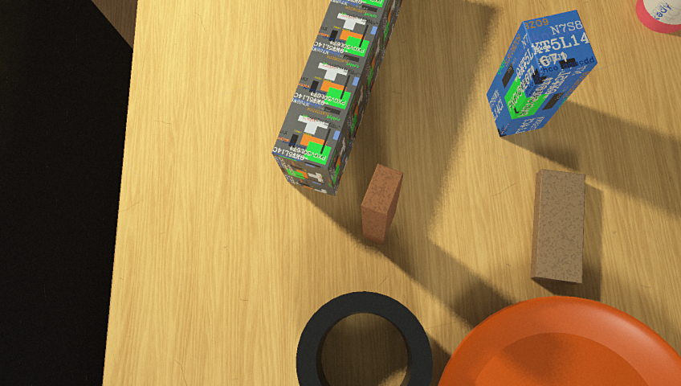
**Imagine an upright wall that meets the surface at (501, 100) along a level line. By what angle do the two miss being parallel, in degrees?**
0

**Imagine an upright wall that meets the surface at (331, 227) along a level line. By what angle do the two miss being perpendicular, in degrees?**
0

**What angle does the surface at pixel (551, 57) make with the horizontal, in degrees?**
0

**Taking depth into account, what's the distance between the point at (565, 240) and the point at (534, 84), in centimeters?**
15

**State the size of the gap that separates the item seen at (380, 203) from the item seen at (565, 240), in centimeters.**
13

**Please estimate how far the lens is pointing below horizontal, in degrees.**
74

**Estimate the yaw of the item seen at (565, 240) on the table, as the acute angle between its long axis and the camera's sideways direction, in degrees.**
81

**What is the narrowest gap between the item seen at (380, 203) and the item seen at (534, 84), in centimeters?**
13

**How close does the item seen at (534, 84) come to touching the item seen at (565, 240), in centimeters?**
4

